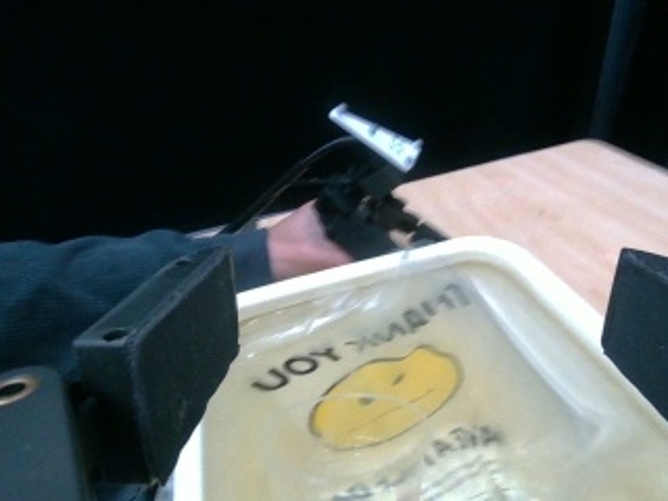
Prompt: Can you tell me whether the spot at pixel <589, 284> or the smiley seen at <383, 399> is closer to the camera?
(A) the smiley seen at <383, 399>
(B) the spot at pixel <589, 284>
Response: A

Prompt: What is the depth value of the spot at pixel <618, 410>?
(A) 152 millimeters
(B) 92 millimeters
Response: A

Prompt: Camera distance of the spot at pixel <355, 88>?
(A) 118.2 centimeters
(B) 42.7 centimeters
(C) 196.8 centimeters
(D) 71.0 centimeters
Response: A

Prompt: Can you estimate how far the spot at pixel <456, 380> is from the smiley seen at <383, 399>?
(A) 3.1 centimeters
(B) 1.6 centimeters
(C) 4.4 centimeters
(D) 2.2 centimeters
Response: C

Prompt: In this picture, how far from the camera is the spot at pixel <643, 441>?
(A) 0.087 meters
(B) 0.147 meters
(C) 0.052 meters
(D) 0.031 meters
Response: B

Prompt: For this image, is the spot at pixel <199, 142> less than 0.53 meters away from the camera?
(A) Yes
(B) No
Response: B

